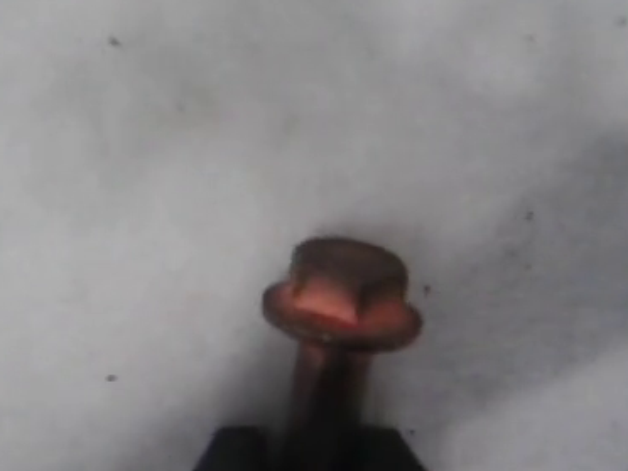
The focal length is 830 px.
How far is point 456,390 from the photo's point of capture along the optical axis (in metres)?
0.11

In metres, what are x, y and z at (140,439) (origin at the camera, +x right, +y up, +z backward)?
(-0.023, -0.027, -0.111)

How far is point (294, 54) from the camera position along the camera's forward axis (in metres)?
0.10

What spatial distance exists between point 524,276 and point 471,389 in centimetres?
1.7

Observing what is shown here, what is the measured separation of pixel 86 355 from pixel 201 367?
0.58 inches

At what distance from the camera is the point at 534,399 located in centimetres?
11.6

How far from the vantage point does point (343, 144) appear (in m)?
0.10

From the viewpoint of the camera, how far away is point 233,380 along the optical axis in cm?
11.0

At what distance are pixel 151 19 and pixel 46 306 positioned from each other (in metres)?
0.04

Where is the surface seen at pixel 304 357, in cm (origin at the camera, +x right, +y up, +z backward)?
(-0.1, -1.6, -10.6)

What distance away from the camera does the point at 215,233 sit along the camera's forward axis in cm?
10.5

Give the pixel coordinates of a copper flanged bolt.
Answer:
(338, 299)

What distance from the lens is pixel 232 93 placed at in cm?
10.2

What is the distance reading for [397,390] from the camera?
11.3cm

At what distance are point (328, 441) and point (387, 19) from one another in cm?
5.3
